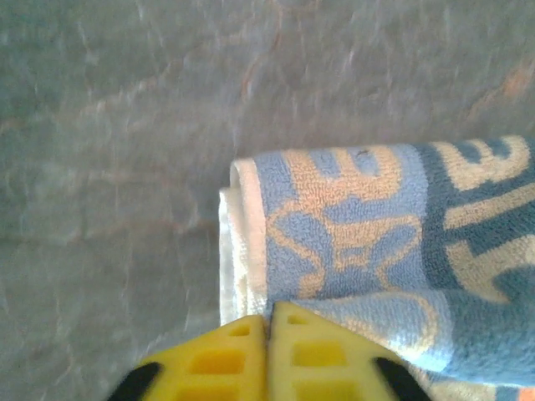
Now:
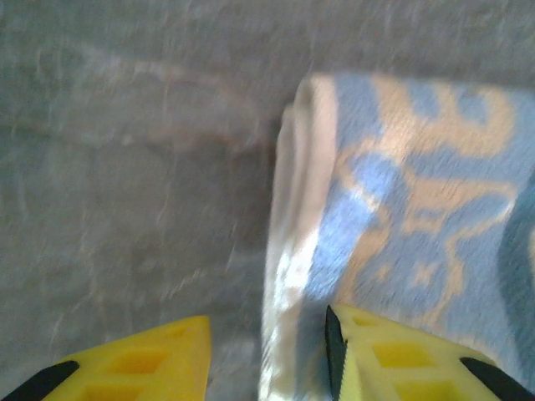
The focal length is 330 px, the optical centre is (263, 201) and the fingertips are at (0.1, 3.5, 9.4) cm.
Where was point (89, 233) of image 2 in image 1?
[63, 317]
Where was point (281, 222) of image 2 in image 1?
[230, 281]
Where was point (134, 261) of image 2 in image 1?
[105, 334]
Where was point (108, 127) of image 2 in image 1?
[71, 227]
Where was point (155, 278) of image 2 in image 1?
[125, 346]
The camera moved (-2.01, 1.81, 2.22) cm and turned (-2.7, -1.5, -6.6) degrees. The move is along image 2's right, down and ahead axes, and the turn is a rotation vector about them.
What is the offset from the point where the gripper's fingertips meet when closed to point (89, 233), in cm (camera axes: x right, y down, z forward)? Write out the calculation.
Match in image 1: (63, 317)
Lens distortion: small
Corrected for the turn = (63, 317) rotated by (2.7, 1.5, 6.6) degrees = (67, 276)
Disparity in y = 276 - 233 = 43 px
Pixels from centre = 276 - 201 = 75 px
Depth = (focal length * move down - pixels from centre * move ahead) / disparity = (330 * 1.81 - 75 * 2.22) / 43 = (597.3 - 166.5) / 43 = 430.8 / 43 = 10.0 cm
Right of the camera = (x - centre x) * depth / focal length = (89 - 263) * 10.0 / 330 = -5.3 cm
Down from the camera = (y - centre y) * depth / focal length = (233 - 201) * 10.0 / 330 = 1.0 cm
From the fingertips = (right, down, depth) - fingertips = (-5.3, 1.0, 10.0) - (0.1, 3.5, 9.4) = (-5.4, -2.5, 0.6) cm
Between the fingers? no
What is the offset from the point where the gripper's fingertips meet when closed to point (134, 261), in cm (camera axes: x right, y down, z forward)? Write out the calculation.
Match in image 1: (105, 334)
Lens distortion: small
Corrected for the turn = (105, 334) rotated by (2.7, 1.5, 6.6) degrees = (105, 297)
Disparity in y = 297 - 261 = 36 px
Pixels from centre = 297 - 201 = 96 px
Depth = (focal length * move down - pixels from centre * move ahead) / disparity = (330 * 1.81 - 96 * 2.22) / 36 = (597.3 - 213.12) / 36 = 384.18 / 36 = 10.7 cm
Right of the camera = (x - centre x) * depth / focal length = (134 - 263) * 10.7 / 330 = -4.2 cm
Down from the camera = (y - centre y) * depth / focal length = (261 - 201) * 10.7 / 330 = 1.9 cm
From the fingertips = (right, down, depth) - fingertips = (-4.2, 1.9, 10.7) - (0.1, 3.5, 9.4) = (-4.3, -1.6, 1.3) cm
Between the fingers? no
